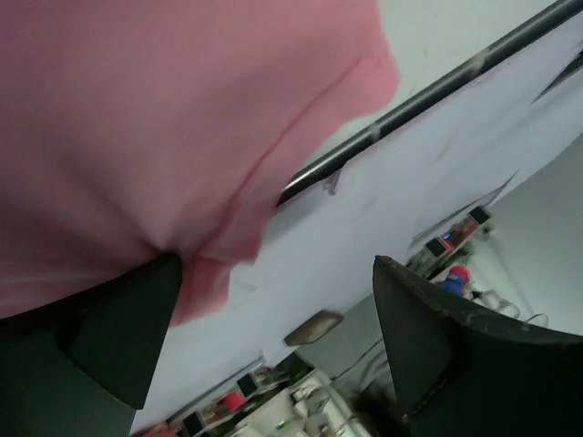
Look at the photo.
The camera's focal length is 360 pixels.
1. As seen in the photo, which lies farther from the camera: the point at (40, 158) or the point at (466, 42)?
The point at (466, 42)
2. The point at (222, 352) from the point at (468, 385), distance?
Roughly 31.9 cm
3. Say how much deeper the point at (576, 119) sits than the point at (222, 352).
Roughly 16.6 cm
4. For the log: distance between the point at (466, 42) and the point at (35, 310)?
Roughly 18.4 cm
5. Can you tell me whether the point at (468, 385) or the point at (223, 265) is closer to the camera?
The point at (468, 385)
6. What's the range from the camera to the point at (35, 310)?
Roughly 8.7 cm
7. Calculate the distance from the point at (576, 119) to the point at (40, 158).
Roughly 67.2 cm
